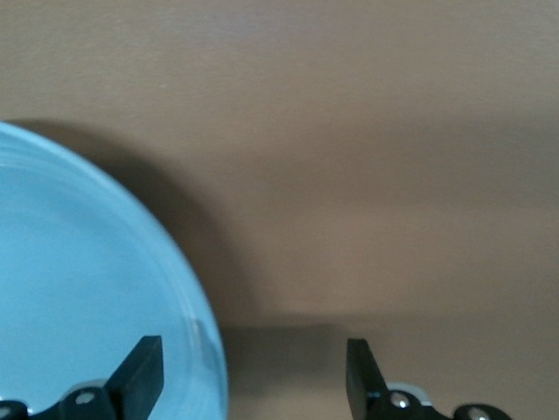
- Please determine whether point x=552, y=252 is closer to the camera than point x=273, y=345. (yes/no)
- Yes.
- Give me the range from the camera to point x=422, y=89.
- 137 mm.
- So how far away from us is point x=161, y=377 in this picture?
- 156 mm.
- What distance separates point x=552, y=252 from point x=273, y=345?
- 114 mm.
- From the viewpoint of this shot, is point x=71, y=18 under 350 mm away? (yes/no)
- Yes.
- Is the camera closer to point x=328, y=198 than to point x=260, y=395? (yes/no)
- Yes.
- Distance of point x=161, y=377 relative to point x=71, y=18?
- 140 mm.
